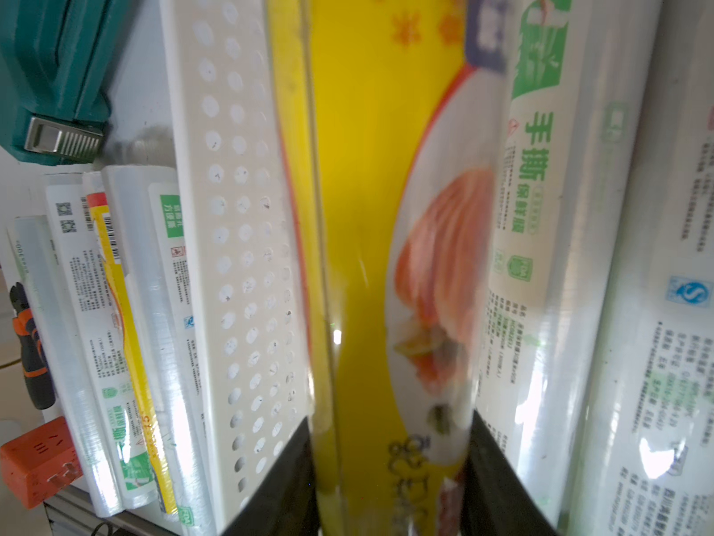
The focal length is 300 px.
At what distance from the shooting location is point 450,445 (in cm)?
6.5

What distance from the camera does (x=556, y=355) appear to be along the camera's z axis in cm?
12.8

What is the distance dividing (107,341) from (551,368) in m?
0.360

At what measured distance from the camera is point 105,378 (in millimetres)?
302

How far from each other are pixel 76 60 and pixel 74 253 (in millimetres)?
143

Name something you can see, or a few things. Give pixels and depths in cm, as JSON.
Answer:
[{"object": "white basket", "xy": [236, 232], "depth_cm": 17.4}, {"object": "yellow roll", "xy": [367, 232], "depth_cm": 5.3}]

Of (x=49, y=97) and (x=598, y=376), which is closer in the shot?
(x=598, y=376)

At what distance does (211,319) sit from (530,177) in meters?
0.170

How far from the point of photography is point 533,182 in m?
0.119

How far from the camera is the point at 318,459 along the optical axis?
0.227ft

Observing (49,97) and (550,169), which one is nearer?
(550,169)

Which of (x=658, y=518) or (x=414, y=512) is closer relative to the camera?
(x=414, y=512)

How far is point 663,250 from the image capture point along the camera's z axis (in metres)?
0.103

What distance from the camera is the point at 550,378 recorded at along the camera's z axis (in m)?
0.130

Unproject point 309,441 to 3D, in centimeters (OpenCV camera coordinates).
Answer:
(-1.1, 3.9, 7.4)

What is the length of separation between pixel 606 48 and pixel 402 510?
155 mm

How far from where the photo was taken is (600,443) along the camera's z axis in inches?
4.98

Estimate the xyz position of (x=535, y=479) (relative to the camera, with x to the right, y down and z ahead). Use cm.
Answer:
(8.6, 9.5, 13.9)
